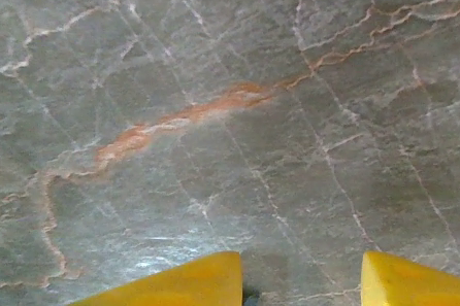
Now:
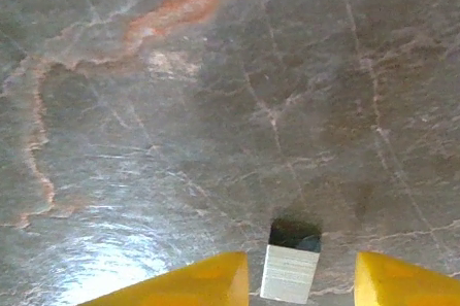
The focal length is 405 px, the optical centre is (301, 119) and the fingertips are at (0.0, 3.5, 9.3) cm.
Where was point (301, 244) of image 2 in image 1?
[247, 303]
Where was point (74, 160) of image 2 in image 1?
[75, 238]
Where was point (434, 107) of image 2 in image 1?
[313, 201]
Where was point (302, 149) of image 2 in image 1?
[229, 231]
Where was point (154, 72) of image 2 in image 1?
[119, 180]
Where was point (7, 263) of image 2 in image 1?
out of view
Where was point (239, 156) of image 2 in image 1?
[187, 235]
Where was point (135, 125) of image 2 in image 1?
[112, 214]
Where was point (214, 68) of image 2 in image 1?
[156, 177]
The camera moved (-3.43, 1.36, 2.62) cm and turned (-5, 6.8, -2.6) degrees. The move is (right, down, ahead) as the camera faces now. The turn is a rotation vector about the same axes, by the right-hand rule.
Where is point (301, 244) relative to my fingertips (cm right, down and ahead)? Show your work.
In image 1: (247, 303)
Lens distortion: small
Corrected for the turn = (247, 303) rotated by (5, -6.8, 2.6) degrees = (192, 262)
Shift in x = 192 - 301 = -109 px
Pixels from centre = 192 - 301 = -109 px
Depth = (focal length * move right - pixels from centre * move ahead) / shift = (405 * (-3.43) - (-109) * 2.62) / (-109) = (-1389.15 - (-285.58)) / (-109) = -1103.57 / (-109) = 10.1 cm
Right of the camera = (x - centre x) * depth / focal length = (301 - 301) * 10.1 / 405 = 0.0 cm
Down from the camera = (y - centre y) * depth / focal length = (244 - 119) * 10.1 / 405 = 3.1 cm
From the fingertips = (right, down, depth) - fingertips = (0.0, 3.1, 10.1) - (0.0, 3.5, 9.3) = (0.0, -0.4, 0.8) cm
Between the fingers? maybe
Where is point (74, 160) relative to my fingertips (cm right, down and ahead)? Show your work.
In image 1: (75, 238)
Lens distortion: small
Corrected for the turn = (75, 238) rotated by (5, -6.8, 2.6) degrees = (8, 196)
Shift in x = 8 - 74 = -66 px
Pixels from centre = 8 - 301 = -293 px
Depth = (focal length * move right - pixels from centre * move ahead) / shift = (405 * (-3.43) - (-293) * 2.62) / (-66) = (-1389.15 - (-767.66)) / (-66) = -621.49 / (-66) = 9.4 cm
Right of the camera = (x - centre x) * depth / focal length = (74 - 301) * 9.4 / 405 = -5.3 cm
Down from the camera = (y - centre y) * depth / focal length = (160 - 119) * 9.4 / 405 = 1.0 cm
From the fingertips = (right, down, depth) - fingertips = (-5.3, 1.0, 9.4) - (0.0, 3.5, 9.3) = (-5.3, -2.5, 0.1) cm
Between the fingers? no
